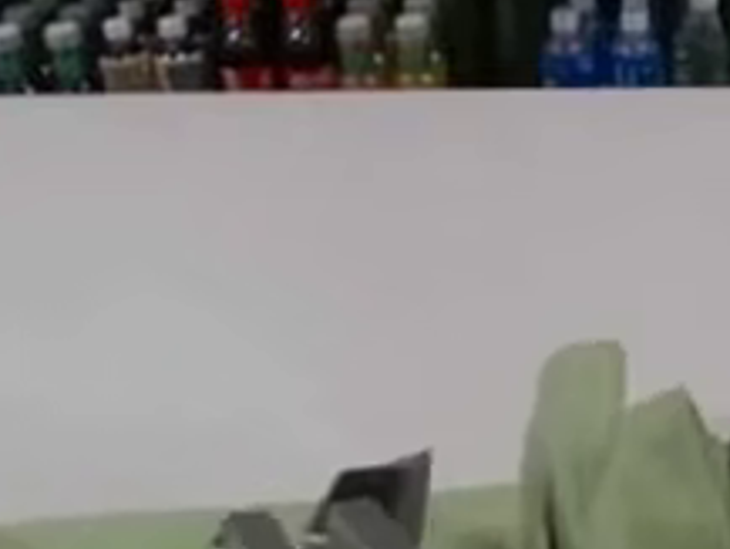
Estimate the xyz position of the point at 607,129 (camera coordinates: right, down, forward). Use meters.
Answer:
(0.116, -0.070, 0.525)

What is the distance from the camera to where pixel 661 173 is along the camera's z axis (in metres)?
0.484

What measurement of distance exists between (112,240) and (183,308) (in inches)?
2.70

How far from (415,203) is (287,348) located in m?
0.107

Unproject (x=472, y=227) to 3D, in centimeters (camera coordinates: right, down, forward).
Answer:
(4.6, -2.0, 47.0)

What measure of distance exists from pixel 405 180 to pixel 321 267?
7.6 cm

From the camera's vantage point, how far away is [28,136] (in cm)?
60.4

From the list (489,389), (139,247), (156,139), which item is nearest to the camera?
(489,389)

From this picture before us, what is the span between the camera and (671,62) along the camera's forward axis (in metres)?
1.303

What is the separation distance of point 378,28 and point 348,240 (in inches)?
37.76

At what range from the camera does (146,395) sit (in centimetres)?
40.9

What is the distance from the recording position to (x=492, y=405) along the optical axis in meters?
0.372

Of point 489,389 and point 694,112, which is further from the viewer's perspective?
point 694,112

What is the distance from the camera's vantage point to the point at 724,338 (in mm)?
381

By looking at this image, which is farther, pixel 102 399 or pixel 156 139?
pixel 156 139

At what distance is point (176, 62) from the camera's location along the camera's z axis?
1.419 metres

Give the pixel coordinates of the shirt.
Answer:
(627,446)

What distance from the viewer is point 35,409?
41.2 centimetres
